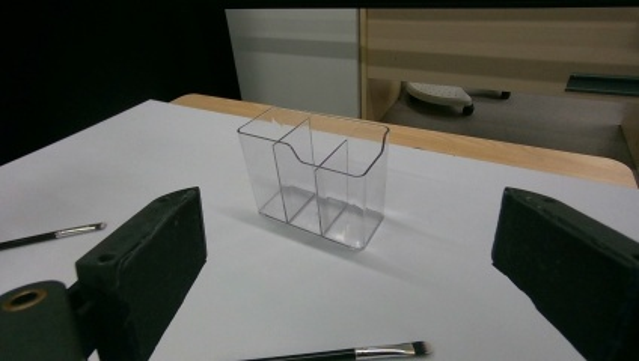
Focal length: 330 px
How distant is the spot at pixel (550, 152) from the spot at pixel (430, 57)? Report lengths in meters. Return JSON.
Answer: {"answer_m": 1.050}
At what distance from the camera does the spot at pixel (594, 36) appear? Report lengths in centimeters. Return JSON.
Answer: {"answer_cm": 106.9}
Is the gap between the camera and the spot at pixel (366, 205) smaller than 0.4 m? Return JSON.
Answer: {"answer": true}
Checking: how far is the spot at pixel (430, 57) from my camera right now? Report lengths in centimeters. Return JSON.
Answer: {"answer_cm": 136.2}
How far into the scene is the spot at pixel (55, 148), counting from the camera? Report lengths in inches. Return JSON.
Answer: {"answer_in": 21.0}
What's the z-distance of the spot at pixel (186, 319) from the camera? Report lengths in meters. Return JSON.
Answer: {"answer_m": 0.259}
